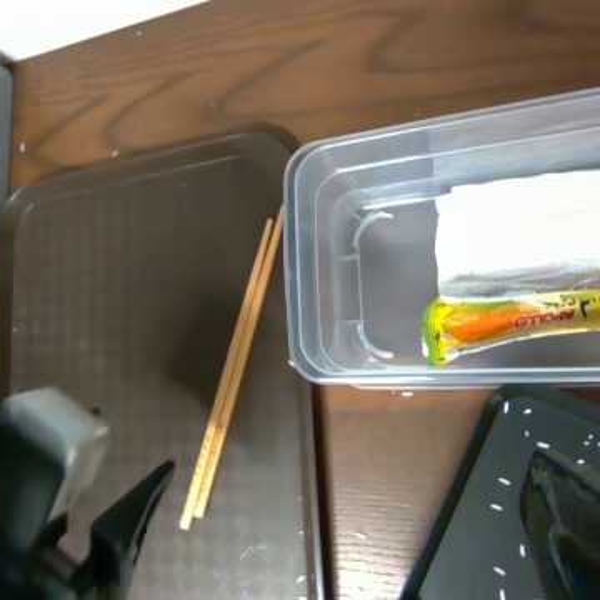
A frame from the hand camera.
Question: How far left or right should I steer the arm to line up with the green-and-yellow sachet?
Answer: It's 0.173 m right.

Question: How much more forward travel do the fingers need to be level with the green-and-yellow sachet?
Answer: 0.205 m from the fingertips.

